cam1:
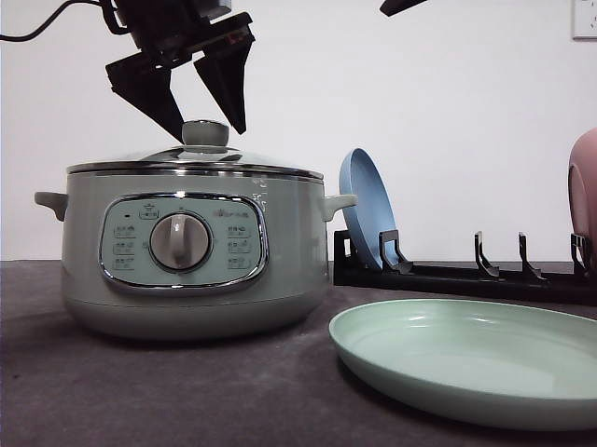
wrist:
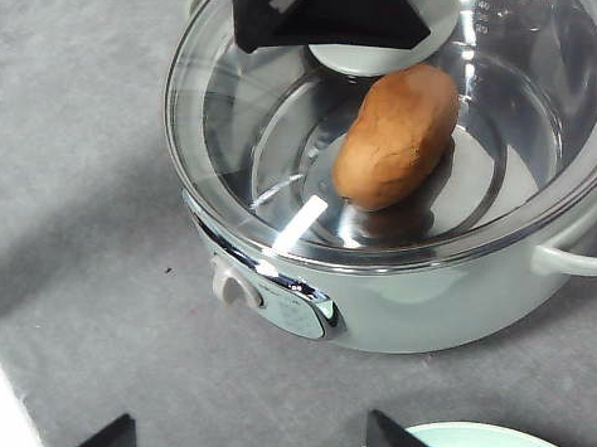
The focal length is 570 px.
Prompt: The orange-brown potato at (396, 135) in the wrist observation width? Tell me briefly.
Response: I'd put it at 55 millimeters.

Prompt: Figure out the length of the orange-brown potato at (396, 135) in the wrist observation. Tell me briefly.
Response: Maybe 89 millimeters.

